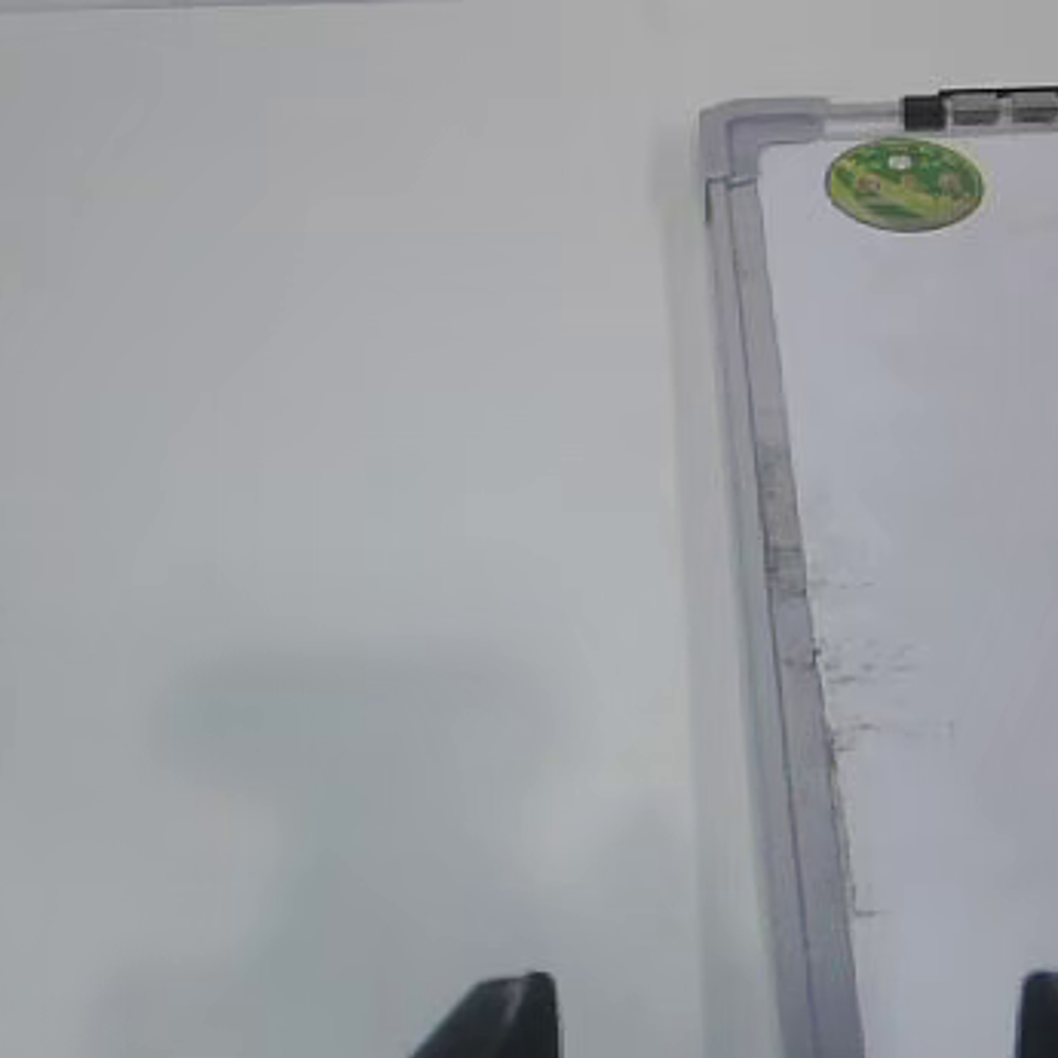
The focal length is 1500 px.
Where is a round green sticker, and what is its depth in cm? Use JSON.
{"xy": [912, 185], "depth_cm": 49.0}
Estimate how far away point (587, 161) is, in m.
0.497
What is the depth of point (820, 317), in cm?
45.1
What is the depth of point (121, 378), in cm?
42.8
